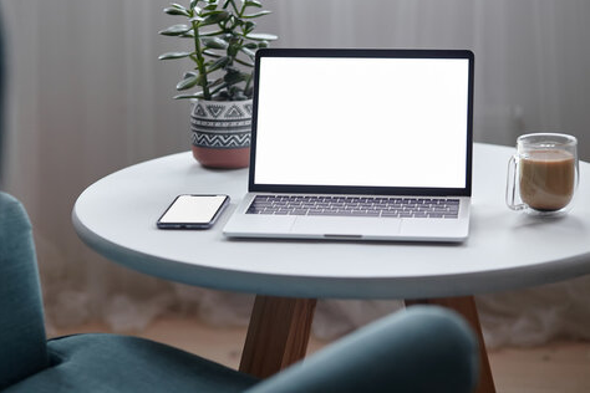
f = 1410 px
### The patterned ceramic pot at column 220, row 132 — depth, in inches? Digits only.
82.7

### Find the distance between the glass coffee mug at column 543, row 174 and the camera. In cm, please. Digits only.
178.5

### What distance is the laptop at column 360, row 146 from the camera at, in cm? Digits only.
194.8

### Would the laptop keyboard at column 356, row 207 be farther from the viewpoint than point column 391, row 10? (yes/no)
no

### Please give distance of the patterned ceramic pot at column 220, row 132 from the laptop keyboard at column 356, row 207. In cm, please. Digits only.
32.3

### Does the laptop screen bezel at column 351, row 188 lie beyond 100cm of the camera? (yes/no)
yes

